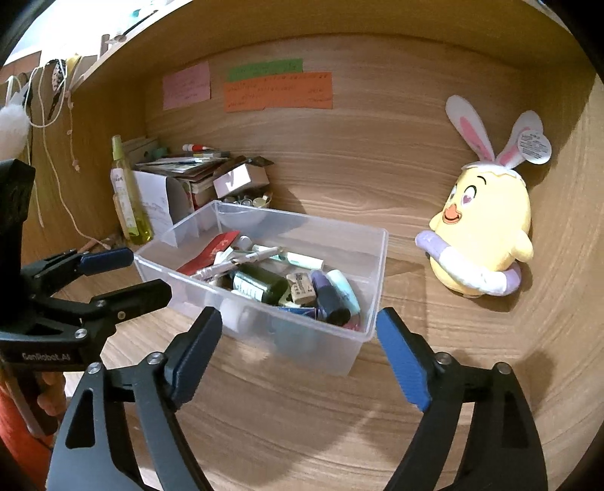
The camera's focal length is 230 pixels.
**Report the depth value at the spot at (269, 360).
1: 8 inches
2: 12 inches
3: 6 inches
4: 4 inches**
1: 8 inches

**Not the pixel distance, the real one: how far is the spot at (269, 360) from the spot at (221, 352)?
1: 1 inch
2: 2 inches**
2: 2 inches

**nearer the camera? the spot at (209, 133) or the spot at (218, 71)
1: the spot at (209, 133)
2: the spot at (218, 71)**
2: the spot at (218, 71)

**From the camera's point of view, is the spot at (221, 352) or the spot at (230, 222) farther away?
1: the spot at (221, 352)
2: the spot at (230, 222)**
2: the spot at (230, 222)

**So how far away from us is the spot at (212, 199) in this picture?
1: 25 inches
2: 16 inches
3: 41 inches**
2: 16 inches

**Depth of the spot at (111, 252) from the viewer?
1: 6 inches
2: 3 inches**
1: 6 inches

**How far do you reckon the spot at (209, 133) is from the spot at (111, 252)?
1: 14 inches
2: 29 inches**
1: 14 inches

